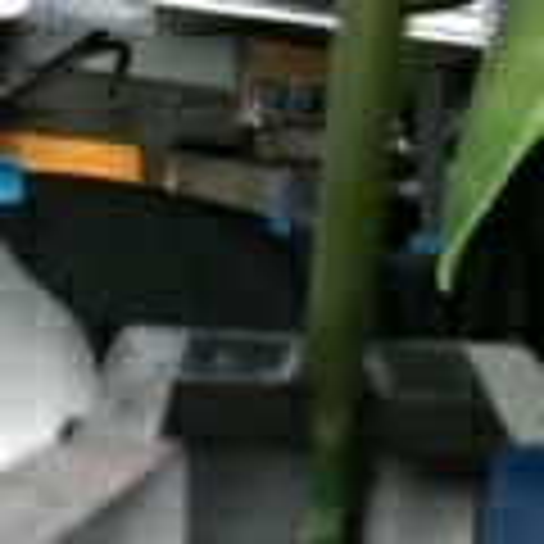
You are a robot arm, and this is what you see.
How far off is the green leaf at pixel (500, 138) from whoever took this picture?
3.4 in
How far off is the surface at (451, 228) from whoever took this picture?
3.7 in
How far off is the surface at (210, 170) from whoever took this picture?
82.8 in
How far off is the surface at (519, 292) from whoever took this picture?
47.9 in
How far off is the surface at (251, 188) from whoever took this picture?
84.1 in
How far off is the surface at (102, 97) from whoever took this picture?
73.3 in
